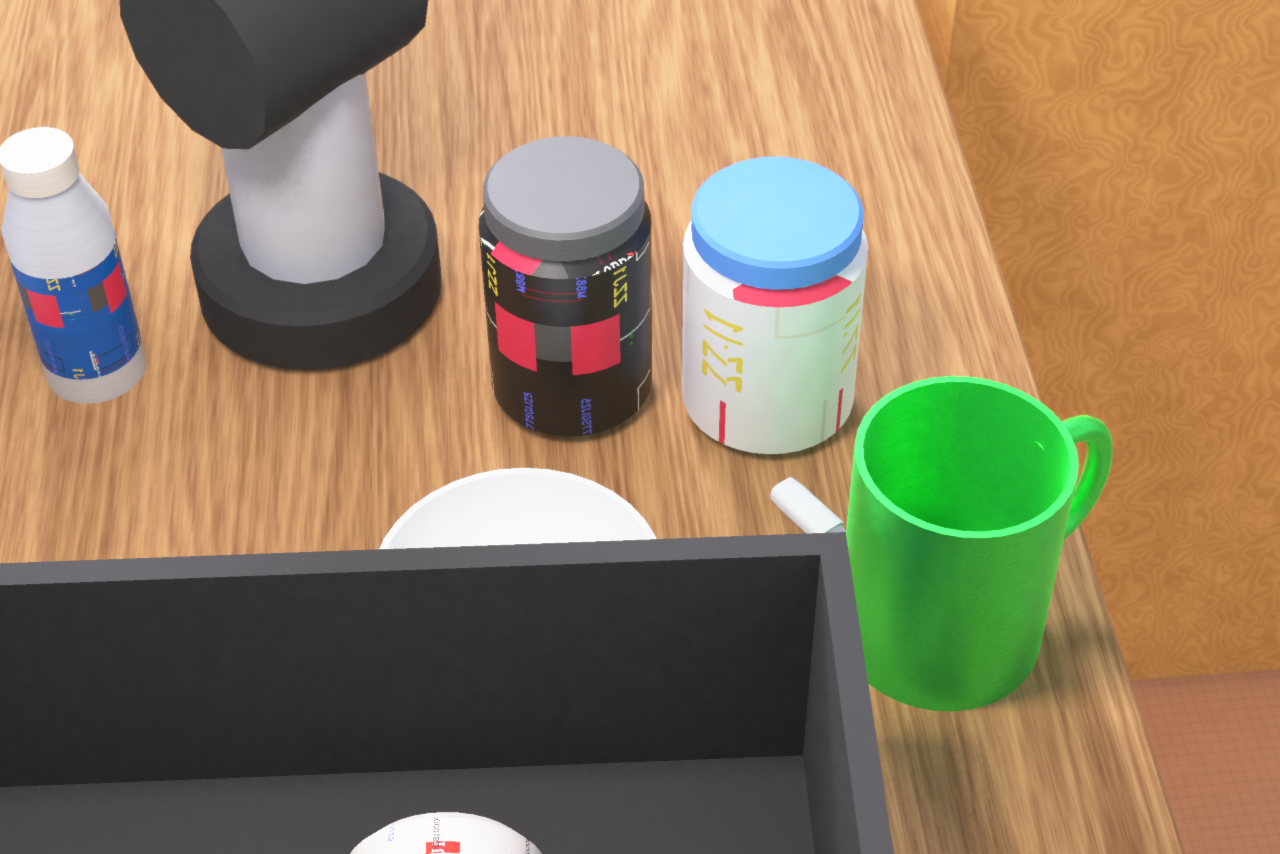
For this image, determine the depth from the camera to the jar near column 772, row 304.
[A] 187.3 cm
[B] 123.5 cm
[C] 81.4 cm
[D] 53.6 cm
[C] 81.4 cm
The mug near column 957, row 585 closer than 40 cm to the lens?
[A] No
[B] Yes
[A] No
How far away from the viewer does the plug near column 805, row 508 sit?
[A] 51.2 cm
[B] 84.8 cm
[B] 84.8 cm
